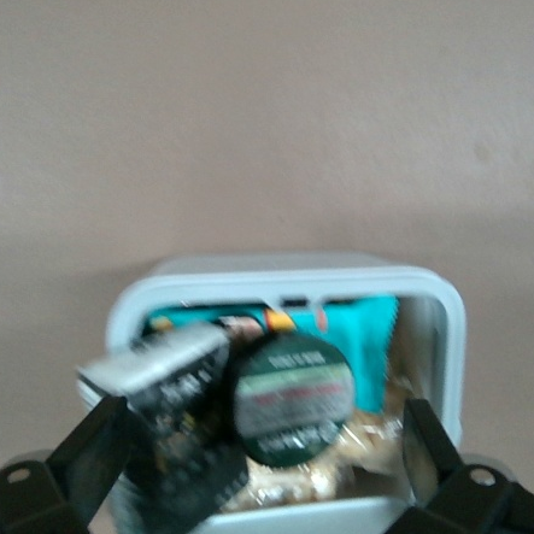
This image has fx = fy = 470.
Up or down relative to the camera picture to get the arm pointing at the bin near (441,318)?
up
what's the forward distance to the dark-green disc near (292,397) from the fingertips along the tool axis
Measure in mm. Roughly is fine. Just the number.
23
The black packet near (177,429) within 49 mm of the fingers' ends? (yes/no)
Yes
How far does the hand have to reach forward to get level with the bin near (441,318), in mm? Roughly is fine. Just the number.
46
